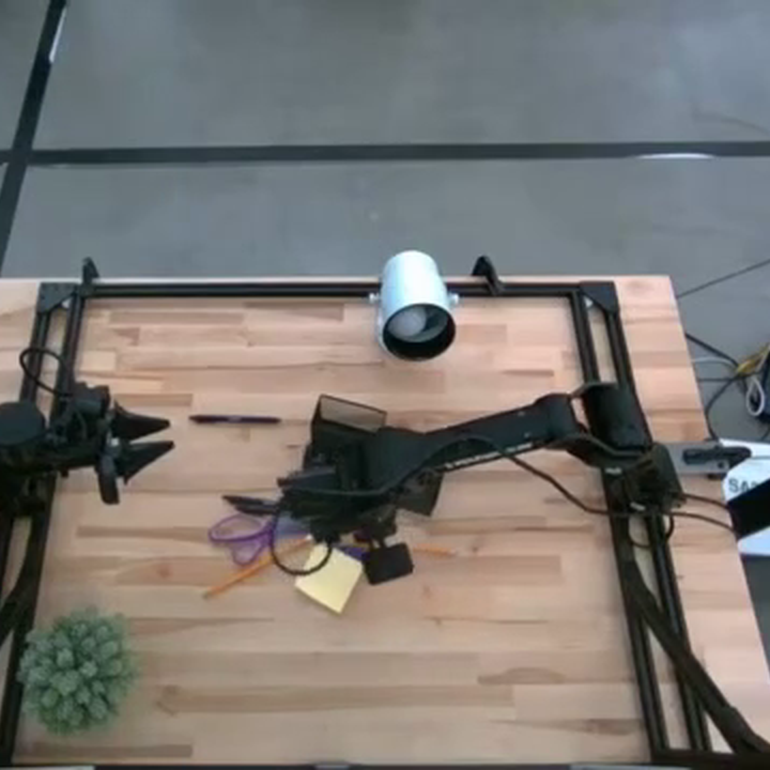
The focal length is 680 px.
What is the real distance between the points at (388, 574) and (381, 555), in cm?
2.4
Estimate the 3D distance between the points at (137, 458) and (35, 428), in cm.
14.6
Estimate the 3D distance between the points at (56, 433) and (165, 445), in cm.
13.7
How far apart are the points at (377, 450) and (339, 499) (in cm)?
8.7
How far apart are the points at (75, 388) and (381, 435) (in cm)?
40.4
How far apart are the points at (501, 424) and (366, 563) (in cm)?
26.7
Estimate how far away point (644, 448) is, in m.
0.688
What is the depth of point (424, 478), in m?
0.711
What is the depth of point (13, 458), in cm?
80.2
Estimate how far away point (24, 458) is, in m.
0.806
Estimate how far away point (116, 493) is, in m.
0.828
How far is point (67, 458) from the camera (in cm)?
85.7
